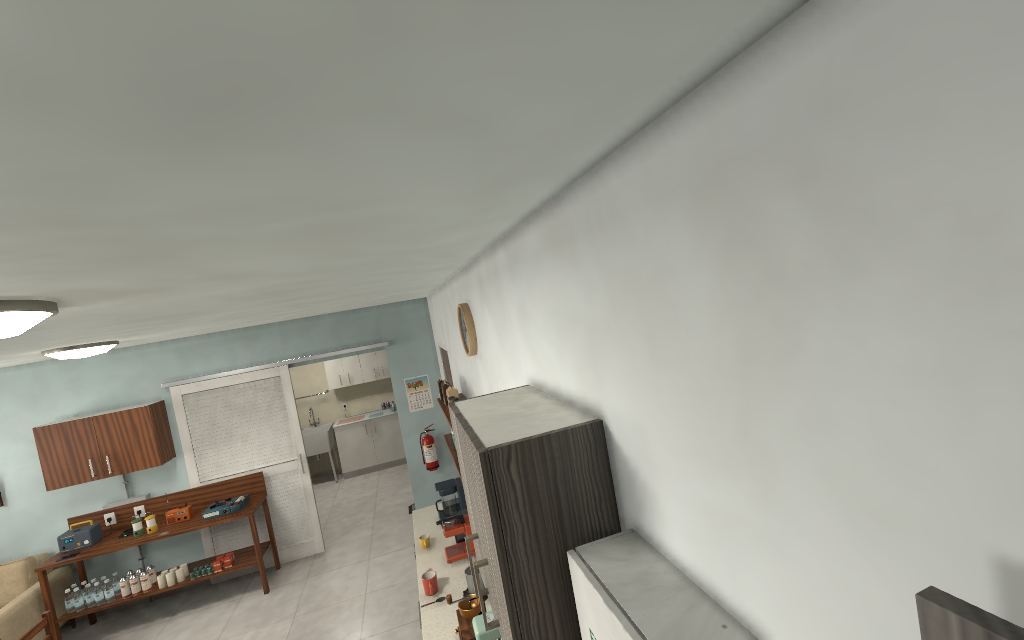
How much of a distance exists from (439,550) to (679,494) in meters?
2.532

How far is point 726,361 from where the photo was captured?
560mm

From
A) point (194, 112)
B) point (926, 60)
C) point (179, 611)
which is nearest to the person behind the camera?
point (926, 60)

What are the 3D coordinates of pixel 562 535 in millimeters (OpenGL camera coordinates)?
(107, -455, -931)

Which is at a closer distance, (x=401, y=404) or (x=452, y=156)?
(x=452, y=156)

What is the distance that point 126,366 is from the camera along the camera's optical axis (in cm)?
446.0

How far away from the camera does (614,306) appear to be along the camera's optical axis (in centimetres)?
81.8

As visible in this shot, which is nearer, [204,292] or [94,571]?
[204,292]

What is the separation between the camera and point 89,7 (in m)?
0.257

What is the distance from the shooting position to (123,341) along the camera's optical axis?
3.478m

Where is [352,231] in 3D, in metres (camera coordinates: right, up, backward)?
(-0.352, 0.196, -0.974)

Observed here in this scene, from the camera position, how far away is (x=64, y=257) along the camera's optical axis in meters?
0.775

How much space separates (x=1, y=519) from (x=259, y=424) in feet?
7.731

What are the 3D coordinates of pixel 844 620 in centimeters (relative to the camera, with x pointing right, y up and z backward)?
(34.8, -31.4, -46.1)

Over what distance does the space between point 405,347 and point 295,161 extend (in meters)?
4.755

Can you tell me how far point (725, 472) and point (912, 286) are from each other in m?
0.347

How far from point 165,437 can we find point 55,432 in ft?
2.711

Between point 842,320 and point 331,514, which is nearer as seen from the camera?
point 842,320

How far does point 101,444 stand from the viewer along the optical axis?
415.7 centimetres

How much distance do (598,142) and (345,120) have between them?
37.2cm

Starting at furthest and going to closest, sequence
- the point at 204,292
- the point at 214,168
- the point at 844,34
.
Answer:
the point at 204,292, the point at 214,168, the point at 844,34

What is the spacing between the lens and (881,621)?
16.60 inches

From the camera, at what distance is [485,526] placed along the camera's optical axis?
1.010 metres
